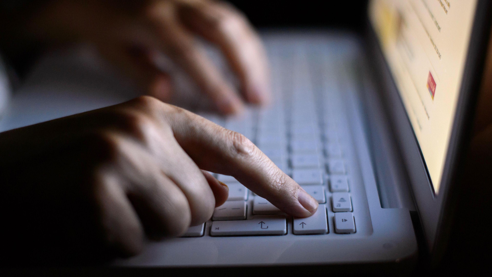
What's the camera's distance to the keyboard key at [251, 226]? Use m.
0.222 meters
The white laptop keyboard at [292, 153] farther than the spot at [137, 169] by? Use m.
0.086 meters
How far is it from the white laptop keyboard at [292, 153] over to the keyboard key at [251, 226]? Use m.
0.074 meters
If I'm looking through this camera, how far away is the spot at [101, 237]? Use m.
0.194 meters
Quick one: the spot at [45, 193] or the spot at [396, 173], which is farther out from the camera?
the spot at [396, 173]
